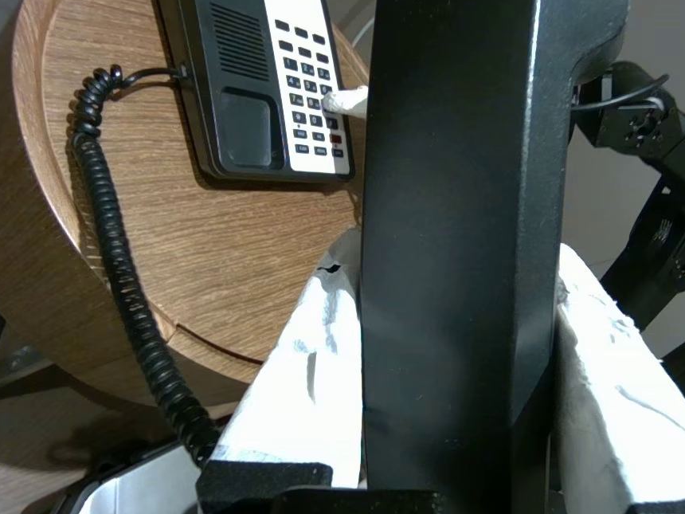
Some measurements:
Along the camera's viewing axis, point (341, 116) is 0.477 m out.
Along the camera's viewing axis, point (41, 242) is 0.331 m out.
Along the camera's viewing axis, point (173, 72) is 0.385 m out.
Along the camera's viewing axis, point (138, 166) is 0.365 m out.
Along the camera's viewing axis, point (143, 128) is 0.376 m out.
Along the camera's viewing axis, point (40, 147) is 0.317 m out.
